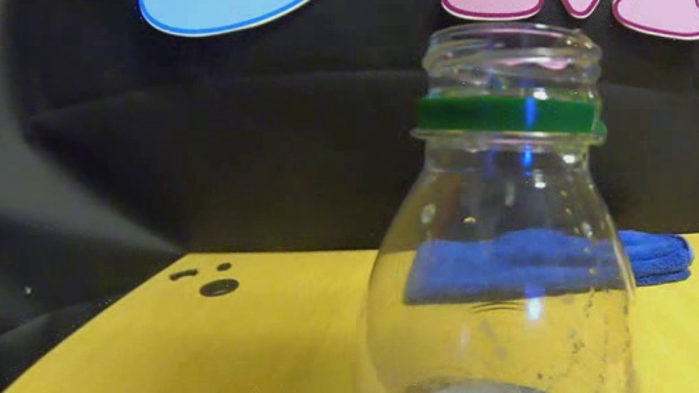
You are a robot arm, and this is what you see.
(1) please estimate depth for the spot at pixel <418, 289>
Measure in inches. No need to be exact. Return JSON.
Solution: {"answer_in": 3}
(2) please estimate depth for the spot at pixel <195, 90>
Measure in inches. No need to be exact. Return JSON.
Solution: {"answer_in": 21}
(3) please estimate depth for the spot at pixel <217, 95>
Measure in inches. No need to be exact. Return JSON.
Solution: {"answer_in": 21}
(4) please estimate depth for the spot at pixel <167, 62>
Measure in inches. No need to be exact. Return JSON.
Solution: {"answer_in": 20}
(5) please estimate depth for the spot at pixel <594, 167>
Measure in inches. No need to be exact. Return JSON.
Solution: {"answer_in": 19}
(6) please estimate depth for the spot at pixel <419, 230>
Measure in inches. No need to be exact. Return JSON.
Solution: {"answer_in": 3}
